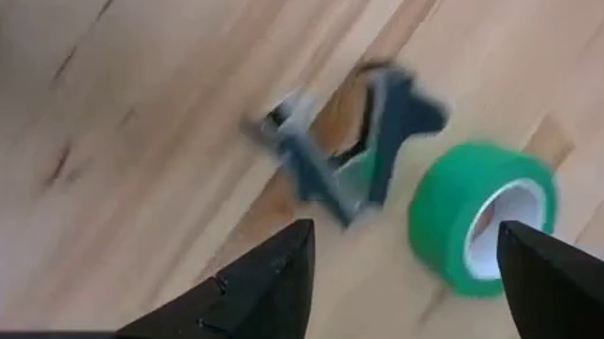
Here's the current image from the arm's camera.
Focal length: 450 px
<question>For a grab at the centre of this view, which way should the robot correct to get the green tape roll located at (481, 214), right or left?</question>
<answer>right</answer>
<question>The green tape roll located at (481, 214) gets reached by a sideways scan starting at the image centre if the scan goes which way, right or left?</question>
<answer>right</answer>
